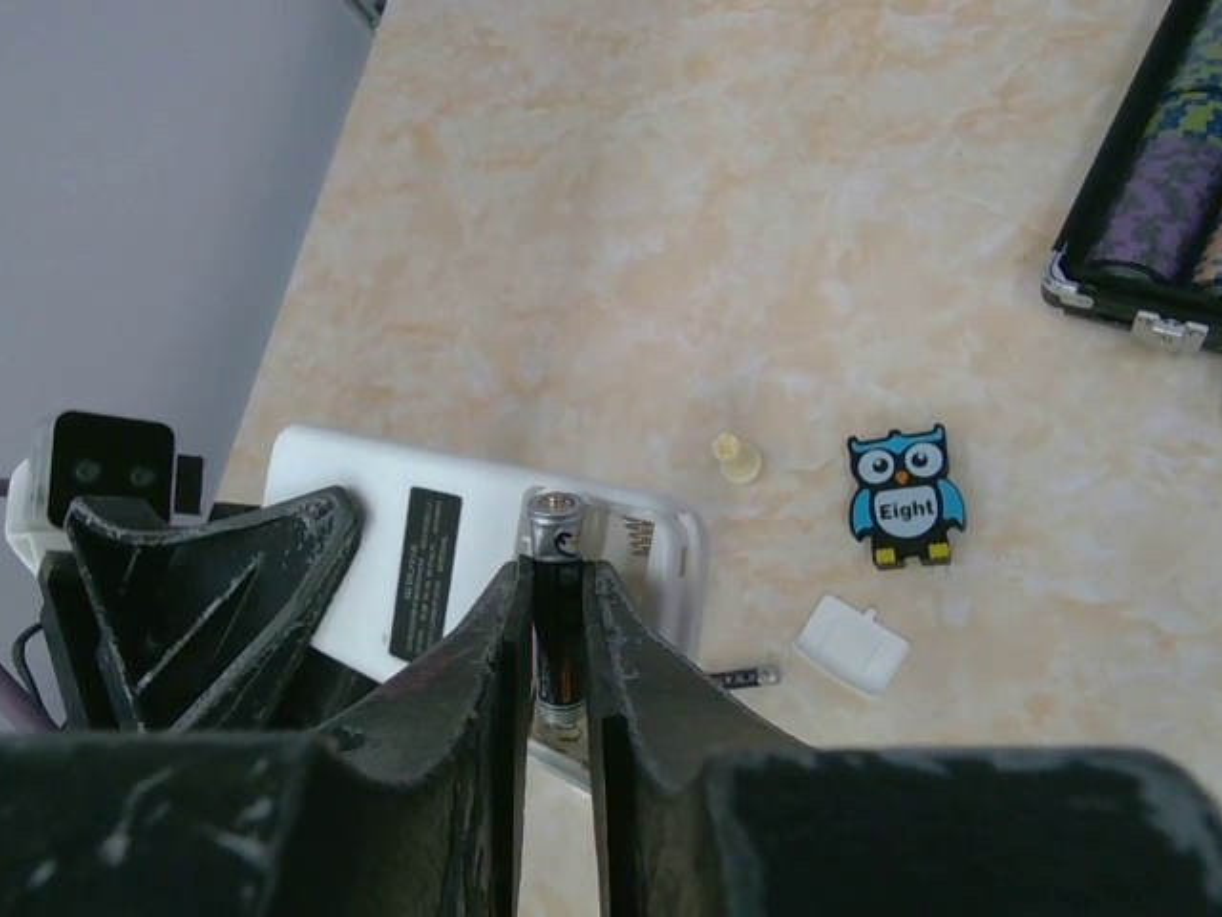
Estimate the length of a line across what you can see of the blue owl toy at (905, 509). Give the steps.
Actual size ≈ 6.5 cm
Endpoints: (896, 432), (912, 557)
Apparent size = sqrt((912 - 896)^2 + (557 - 432)^2) = 126 px
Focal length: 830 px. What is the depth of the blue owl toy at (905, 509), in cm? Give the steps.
Distance from the camera = focal length * actual size / apparent size = 830 * 6.5 / 126 = 42.8 cm
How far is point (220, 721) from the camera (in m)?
0.193
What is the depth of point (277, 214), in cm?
73.8
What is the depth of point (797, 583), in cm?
44.2
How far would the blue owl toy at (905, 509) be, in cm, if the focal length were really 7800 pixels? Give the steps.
Distance from the camera = focal length * actual size / apparent size = 7800 * 6.5 / 126 = 402.4 cm
